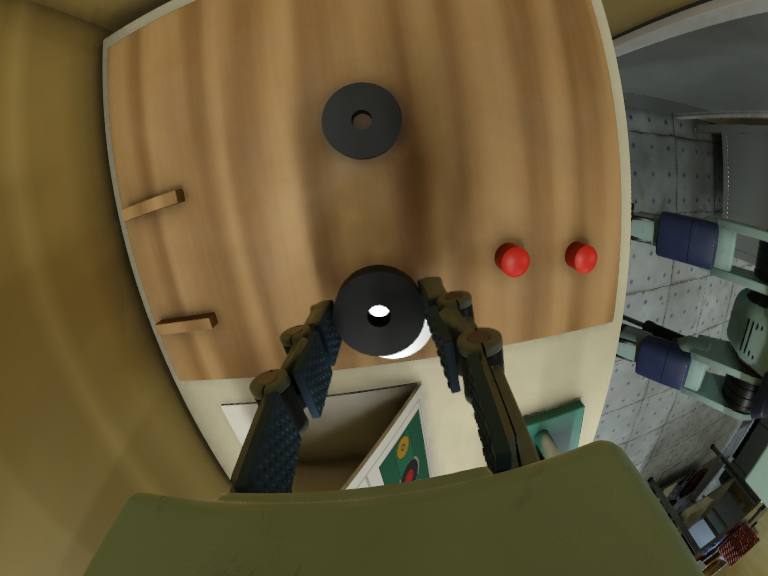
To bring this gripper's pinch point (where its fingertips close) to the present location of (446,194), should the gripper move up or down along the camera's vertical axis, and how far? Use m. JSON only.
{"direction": "up", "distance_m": 0.082}

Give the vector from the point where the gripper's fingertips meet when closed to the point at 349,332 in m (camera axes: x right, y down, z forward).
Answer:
(-0.016, 0.006, 0.011)

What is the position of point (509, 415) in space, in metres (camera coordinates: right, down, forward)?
(0.031, 0.031, 0.073)

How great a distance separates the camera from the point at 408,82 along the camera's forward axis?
0.622 feet

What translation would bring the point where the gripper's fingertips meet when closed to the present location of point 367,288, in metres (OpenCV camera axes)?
(-0.006, -0.019, 0.003)

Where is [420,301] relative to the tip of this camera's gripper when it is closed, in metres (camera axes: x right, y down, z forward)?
(0.022, -0.012, 0.006)

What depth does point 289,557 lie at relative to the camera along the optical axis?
33mm

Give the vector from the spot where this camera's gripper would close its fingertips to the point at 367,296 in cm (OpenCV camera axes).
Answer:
(-0.6, -1.4, 0.4)

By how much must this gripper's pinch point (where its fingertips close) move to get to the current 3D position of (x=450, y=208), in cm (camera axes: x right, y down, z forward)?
(4.8, -7.3, 4.9)

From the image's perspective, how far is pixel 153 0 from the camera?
0.537 ft

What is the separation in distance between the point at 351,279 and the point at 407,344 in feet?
0.158

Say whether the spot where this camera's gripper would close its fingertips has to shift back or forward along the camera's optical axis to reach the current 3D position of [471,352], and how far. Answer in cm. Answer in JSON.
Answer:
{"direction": "back", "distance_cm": 6.6}

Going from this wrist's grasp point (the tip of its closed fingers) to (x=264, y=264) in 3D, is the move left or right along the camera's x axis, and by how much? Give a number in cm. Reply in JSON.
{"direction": "left", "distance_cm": 8.4}

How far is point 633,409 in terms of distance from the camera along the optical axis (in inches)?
53.03

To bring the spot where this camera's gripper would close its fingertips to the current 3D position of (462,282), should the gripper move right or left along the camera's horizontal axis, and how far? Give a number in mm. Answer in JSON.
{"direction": "right", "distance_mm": 60}

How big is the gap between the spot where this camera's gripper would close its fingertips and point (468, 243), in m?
0.099

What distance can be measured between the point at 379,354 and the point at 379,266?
0.050 m

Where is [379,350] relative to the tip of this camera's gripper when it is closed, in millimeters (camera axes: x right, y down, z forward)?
(0, 16, 15)

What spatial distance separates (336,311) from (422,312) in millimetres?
46

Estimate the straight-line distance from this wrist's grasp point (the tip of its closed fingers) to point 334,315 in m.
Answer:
0.026
